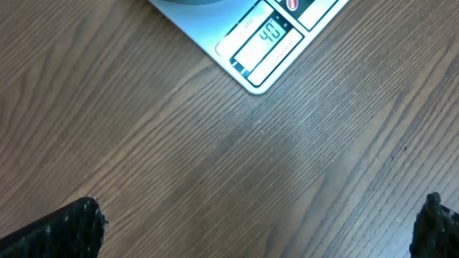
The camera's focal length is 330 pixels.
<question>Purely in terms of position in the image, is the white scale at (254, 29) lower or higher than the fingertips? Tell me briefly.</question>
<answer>The white scale at (254, 29) is higher in the image.</answer>
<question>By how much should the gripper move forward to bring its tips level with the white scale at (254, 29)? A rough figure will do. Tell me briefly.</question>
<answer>9 in along the approach axis.</answer>
